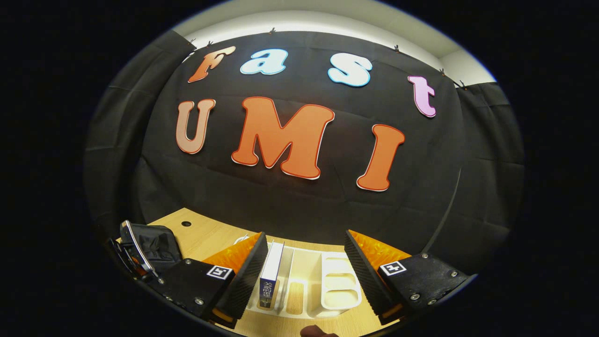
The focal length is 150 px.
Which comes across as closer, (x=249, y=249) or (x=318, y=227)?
(x=249, y=249)

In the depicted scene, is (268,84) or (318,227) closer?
(268,84)

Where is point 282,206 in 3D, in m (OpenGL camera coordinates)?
(-0.077, -0.164, -0.620)

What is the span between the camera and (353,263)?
0.345ft

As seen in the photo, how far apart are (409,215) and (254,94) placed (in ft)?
3.16

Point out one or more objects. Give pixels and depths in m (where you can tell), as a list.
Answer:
- bookshelf [337,280]
- bag [156,243]
- black cloth wall [300,196]: 0.602 m
- blue-spined book [270,272]: 0.204 m

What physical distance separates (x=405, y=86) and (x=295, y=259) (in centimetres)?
90.2

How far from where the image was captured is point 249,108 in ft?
1.75

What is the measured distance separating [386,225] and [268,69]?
3.239 feet

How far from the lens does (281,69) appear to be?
0.49m

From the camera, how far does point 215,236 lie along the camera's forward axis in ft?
1.82

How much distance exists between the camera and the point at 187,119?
0.57 meters

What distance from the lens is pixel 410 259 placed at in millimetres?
63

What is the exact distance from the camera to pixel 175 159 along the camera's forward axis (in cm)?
61.6

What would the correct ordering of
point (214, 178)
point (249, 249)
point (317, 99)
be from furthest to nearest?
point (214, 178) → point (317, 99) → point (249, 249)

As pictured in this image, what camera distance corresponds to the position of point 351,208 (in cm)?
59.9

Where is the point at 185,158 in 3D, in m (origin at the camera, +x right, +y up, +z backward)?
(-0.600, 0.082, -0.611)

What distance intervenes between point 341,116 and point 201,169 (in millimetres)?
678
